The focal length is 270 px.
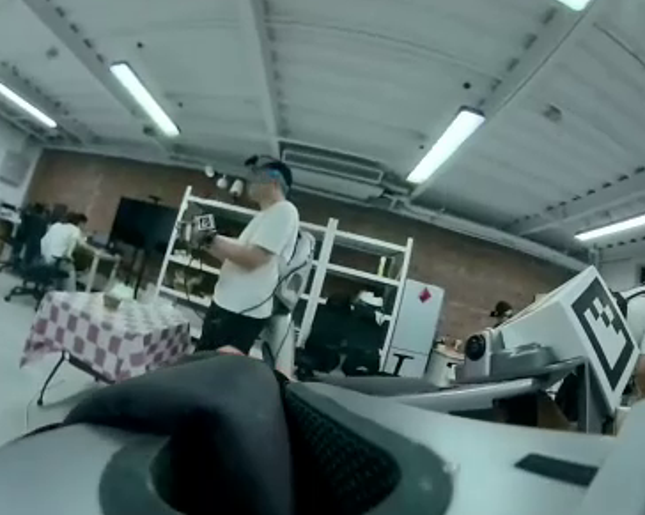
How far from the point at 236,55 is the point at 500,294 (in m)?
4.838

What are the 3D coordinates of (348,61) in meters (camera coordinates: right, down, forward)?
(0.271, -1.624, 1.970)

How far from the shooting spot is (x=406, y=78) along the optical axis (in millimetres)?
2036

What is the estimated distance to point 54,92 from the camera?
2396 millimetres

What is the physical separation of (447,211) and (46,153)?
25.495 feet

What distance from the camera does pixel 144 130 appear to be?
283.7 centimetres

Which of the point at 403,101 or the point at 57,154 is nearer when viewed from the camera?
the point at 403,101

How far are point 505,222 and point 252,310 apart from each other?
4.506 meters

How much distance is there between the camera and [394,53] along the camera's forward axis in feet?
5.936

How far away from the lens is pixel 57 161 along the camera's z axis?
3591 mm

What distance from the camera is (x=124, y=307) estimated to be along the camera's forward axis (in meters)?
1.322

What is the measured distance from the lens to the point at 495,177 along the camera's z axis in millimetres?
3094

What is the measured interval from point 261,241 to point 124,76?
226.8 centimetres

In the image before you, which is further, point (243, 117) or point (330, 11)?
point (243, 117)

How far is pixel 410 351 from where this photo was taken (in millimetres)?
3244

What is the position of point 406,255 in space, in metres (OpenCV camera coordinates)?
(1.042, -0.020, 3.351)

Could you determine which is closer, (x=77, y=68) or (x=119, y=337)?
(x=119, y=337)

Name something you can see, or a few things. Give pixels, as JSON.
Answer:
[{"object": "dark padded strap", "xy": [227, 423]}]
